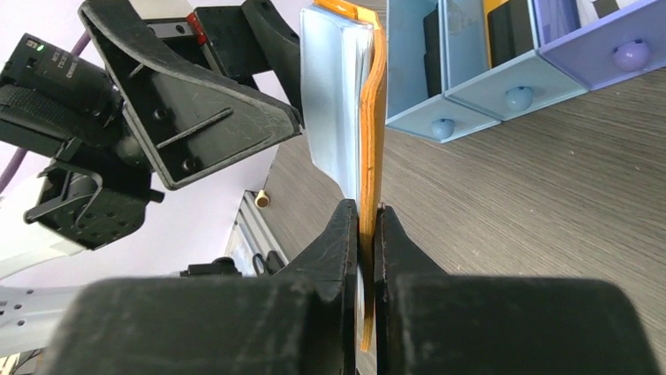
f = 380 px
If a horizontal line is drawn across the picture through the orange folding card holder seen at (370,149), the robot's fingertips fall below it.
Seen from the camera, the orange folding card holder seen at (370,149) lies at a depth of 4.5 inches.
